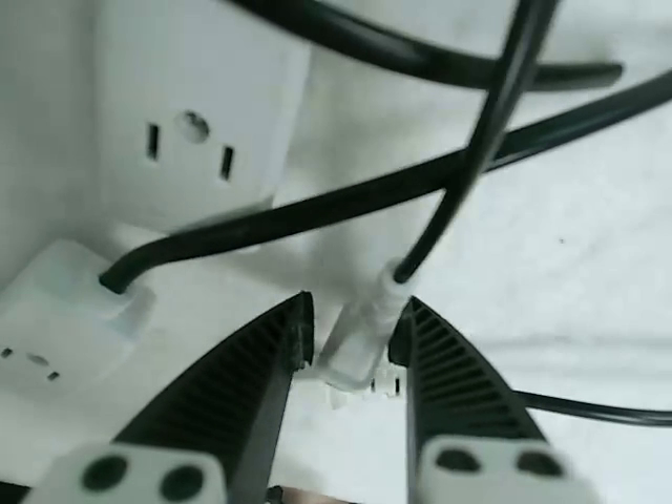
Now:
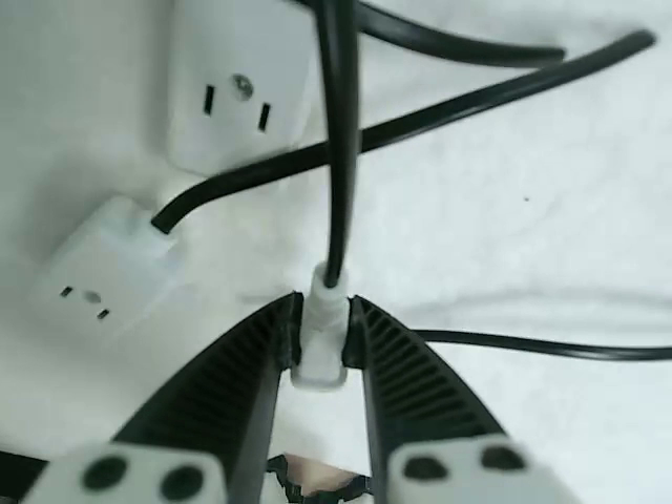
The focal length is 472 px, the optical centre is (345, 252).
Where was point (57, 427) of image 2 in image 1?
[33, 458]
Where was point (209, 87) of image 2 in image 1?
[152, 126]
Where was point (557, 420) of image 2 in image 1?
[578, 460]
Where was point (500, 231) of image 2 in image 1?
[527, 275]
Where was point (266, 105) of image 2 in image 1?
[228, 148]
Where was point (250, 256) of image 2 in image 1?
[229, 298]
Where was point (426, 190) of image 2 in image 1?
hidden
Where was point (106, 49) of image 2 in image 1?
[29, 66]
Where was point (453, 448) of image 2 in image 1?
on the gripper
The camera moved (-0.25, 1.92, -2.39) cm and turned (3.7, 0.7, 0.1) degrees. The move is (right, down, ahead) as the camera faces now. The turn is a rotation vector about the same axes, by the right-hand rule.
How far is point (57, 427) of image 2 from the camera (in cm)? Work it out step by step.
Same point in image 1: (33, 458)
Lens distortion: small
Corrected for the turn = (33, 458) rotated by (-3.7, -0.7, -0.1) degrees = (15, 498)
Shift in y = 498 − 427 = 71 px
Pixels from centre = 498 − 252 = 246 px
Depth = (focal length × move down − pixels from centre × move ahead) / shift = (472 × 1.92 − 246 × (-2.39)) / 71 = (906.24 − (-587.94)) / 71 = 1494.18 / 71 = 21.0 cm
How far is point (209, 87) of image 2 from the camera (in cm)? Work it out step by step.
Same point in image 1: (152, 126)
Lens distortion: small
Corrected for the turn = (152, 126) rotated by (-3.7, -0.7, -0.1) degrees = (148, 158)
Shift in y = 158 − 87 = 71 px
Pixels from centre = 158 − 252 = -94 px
Depth = (focal length × move down − pixels from centre × move ahead) / shift = (472 × 1.92 − (-94) × (-2.39)) / 71 = (906.24 − 224.66) / 71 = 681.58 / 71 = 9.6 cm
